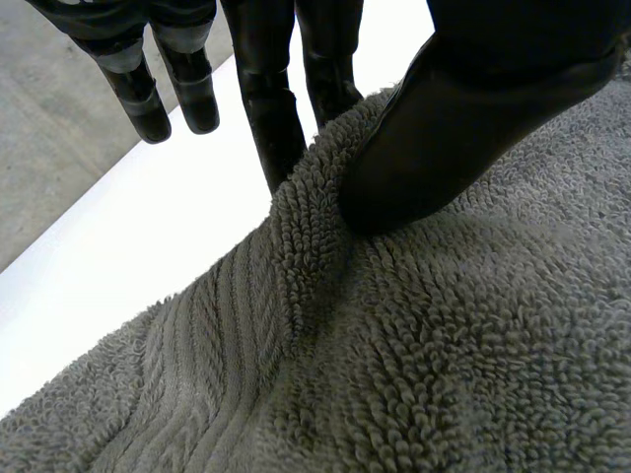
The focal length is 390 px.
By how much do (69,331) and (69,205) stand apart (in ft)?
0.99

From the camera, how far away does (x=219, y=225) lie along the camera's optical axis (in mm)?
339

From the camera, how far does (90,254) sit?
43.0 centimetres

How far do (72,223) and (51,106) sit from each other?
17.2 centimetres

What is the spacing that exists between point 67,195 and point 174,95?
24.4 centimetres

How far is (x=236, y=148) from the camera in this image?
1.405 feet

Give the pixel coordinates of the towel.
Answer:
(394,354)

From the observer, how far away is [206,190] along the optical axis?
395mm

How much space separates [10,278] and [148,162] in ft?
0.75

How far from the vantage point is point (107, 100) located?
595 mm

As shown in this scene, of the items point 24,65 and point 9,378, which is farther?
point 24,65

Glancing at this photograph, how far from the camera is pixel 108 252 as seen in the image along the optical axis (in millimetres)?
410

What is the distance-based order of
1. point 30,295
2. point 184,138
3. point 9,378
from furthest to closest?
point 184,138 → point 30,295 → point 9,378

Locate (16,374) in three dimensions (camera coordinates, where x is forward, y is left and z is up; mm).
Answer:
(340, 266, -120)

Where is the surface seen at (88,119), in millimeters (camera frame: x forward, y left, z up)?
(577, 343, 181)

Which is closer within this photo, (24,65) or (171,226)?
(171,226)

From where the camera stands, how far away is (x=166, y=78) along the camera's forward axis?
25.86 inches

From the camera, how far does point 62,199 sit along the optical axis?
0.56 m
